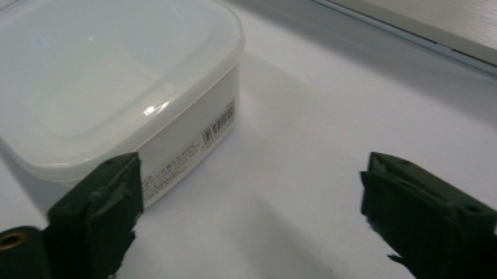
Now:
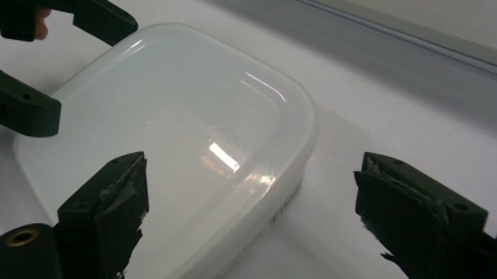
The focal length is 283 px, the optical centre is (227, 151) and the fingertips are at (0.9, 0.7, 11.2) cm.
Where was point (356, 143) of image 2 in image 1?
[295, 91]
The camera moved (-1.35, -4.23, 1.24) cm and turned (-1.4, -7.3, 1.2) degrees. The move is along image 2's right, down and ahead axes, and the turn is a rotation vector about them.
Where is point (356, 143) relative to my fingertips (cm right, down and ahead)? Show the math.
Match in image 1: (295, 91)
Lens distortion: small
With the camera's turn undone = (295, 91) rotated by (1.4, 7.3, -1.2) degrees = (334, 79)
Shift in y = 79 - 143 = -64 px
Pixels from centre = 79 - 151 = -72 px
Depth = (focal length × move down - pixels from centre × move ahead) / shift = (283 × (-4.23) - (-72) × 1.24) / (-64) = (-1197.09 - (-89.28)) / (-64) = -1107.81 / (-64) = 17.3 cm
Right of the camera = (x - centre x) × depth / focal length = (356 - 227) × 17.3 / 283 = 7.9 cm
Down from the camera = (y - centre y) × depth / focal length = (143 - 151) × 17.3 / 283 = -0.5 cm
From the fingertips = (right, down, depth) - fingertips = (7.9, -0.5, 17.3) - (0.9, 0.7, 11.2) = (7.0, -1.2, 6.1) cm
Would the fingertips close on that exact spot? no
